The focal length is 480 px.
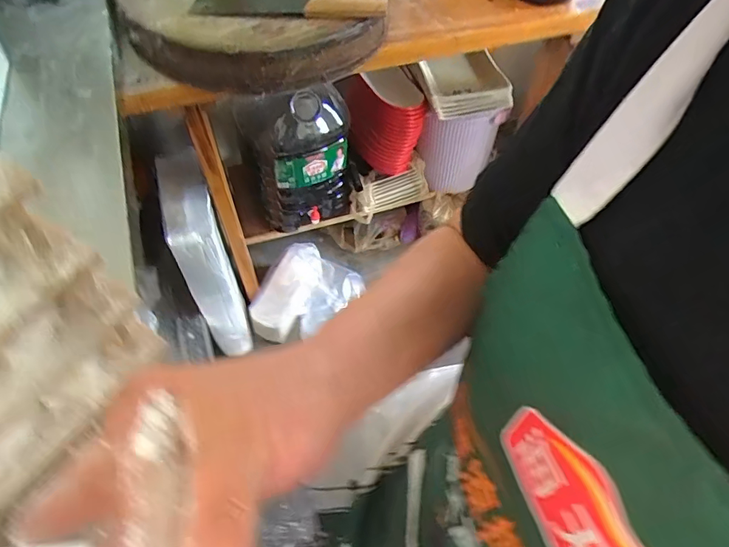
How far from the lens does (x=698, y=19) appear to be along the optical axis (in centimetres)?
16.8

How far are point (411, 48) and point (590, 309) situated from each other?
754 millimetres

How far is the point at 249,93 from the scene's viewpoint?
0.728 metres

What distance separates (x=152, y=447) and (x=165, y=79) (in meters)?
0.691

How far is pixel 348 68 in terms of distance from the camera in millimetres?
748

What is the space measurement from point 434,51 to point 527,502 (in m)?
0.822

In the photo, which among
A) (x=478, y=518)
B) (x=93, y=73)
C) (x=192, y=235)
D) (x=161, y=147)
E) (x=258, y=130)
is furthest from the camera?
(x=258, y=130)

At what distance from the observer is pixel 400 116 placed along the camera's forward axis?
3.780 ft

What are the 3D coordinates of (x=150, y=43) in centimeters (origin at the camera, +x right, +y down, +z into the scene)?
(-29.3, -31.6, 65.3)

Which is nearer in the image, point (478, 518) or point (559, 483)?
point (559, 483)

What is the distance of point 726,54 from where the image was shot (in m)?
0.168

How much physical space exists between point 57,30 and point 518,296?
2.476 feet

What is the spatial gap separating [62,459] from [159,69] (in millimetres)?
579

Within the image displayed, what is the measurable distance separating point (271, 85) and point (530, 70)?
0.712 metres

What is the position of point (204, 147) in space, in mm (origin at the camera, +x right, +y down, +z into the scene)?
(-276, -218, 821)

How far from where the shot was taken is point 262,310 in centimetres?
122.1

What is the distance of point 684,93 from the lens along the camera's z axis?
177 millimetres

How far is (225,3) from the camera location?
0.699 meters

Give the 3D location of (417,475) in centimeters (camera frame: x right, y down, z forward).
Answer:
(4.9, 18.5, 43.6)

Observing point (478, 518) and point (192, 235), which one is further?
point (192, 235)

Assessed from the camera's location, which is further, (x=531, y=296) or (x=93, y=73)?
(x=93, y=73)

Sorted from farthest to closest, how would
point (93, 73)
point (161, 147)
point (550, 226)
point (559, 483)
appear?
point (161, 147)
point (93, 73)
point (550, 226)
point (559, 483)

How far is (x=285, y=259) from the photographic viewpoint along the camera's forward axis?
1241 millimetres
